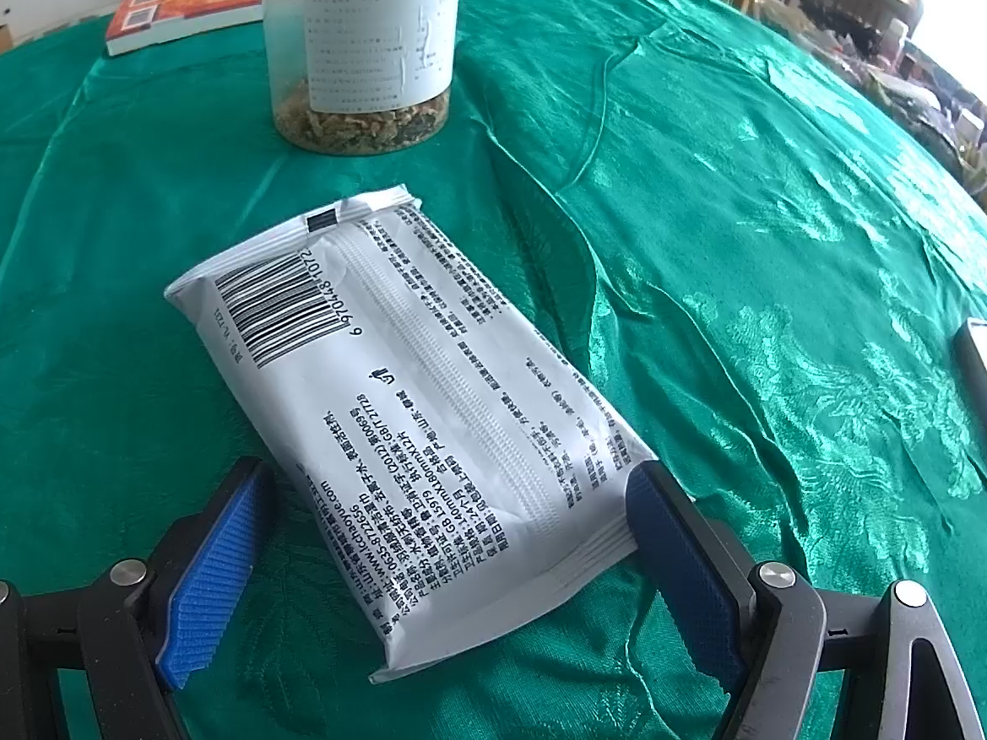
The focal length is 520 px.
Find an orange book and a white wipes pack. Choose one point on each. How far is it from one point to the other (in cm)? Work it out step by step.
Orange book: at (181, 2), depth ≈ 30.9 cm
White wipes pack: at (399, 392), depth ≈ 11.4 cm
Offset across the image ≈ 32.9 cm
Depth offset = 30.9 − 11.4 = 19.5 cm
Straight-line distance = √(offset across the image² + depth offset²) = √(32.9² + 19.5²) = 38.2 cm
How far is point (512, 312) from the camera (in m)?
0.13
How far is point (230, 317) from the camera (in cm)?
12.1
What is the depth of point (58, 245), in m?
0.17
